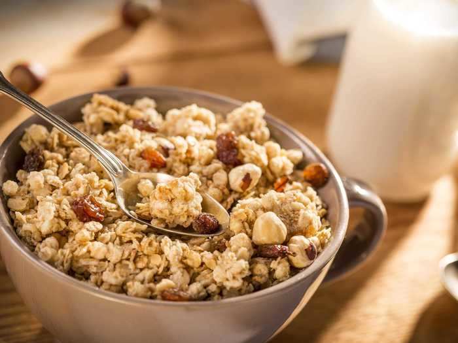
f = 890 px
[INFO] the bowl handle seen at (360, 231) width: 1.4 cm.
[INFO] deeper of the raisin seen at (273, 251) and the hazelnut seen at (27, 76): The hazelnut.
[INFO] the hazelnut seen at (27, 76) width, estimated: 1.9 cm.
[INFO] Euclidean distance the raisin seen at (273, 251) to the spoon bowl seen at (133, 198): 5.7 cm.
